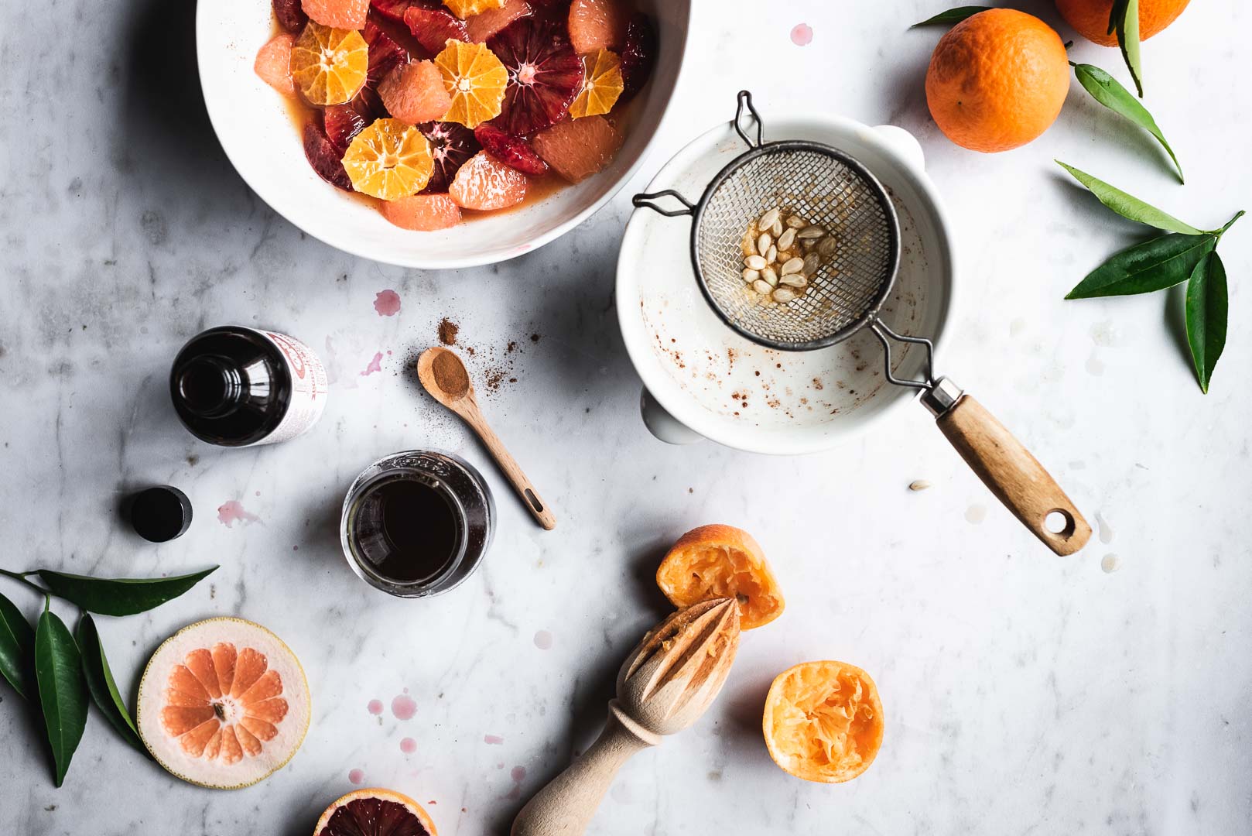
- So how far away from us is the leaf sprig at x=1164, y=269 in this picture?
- Maybe 0.619 m.
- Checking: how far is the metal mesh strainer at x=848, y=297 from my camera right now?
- The depth is 0.579 m.
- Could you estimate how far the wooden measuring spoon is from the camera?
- I'd estimate 0.623 m.
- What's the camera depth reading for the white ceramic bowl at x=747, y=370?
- 0.608 m.
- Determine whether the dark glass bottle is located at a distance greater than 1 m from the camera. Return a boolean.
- false
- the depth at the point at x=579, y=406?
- Depth: 0.635 m.
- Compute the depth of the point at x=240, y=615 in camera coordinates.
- Looks like 0.642 m.
